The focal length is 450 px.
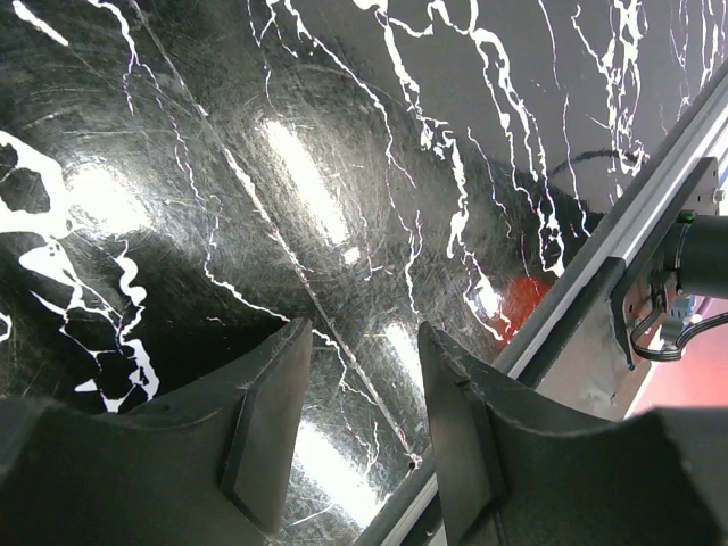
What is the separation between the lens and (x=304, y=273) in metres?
0.151

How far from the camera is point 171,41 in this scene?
116 millimetres

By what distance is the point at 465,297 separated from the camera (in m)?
0.207

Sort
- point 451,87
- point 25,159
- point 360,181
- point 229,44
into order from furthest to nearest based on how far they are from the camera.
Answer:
point 451,87 → point 360,181 → point 229,44 → point 25,159

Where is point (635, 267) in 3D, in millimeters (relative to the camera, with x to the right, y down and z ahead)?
(191, -7, 312)

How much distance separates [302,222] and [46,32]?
0.262 feet

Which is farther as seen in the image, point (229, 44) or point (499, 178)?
point (499, 178)

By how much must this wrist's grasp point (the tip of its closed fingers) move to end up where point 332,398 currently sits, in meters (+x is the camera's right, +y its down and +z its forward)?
(-0.010, 0.026, 0.017)

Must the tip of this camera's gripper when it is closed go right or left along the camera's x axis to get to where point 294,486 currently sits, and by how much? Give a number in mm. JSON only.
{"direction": "left", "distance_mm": 24}

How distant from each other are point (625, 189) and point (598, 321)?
0.092m

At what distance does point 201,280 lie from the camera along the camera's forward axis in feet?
0.426

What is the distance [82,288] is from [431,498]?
0.184 meters

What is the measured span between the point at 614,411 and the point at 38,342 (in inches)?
14.02

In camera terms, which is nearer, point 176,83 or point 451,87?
point 176,83

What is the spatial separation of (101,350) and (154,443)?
84 millimetres

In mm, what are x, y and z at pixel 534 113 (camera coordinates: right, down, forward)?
(85, -83, 222)

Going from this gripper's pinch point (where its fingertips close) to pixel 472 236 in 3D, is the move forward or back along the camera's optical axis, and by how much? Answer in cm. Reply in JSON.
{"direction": "forward", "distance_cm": 5.6}

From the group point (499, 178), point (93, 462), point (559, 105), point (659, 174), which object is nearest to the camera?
point (93, 462)

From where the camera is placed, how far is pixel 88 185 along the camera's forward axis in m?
0.109

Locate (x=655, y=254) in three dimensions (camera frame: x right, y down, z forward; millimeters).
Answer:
(213, -17, 322)

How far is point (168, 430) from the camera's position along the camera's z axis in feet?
0.172

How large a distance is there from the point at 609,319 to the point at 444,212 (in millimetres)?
186

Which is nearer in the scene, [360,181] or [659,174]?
[360,181]

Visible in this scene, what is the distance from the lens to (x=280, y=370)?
0.113 metres

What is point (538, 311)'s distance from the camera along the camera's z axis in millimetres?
255

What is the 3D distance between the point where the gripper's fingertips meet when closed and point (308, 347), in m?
0.018

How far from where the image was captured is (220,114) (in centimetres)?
12.7
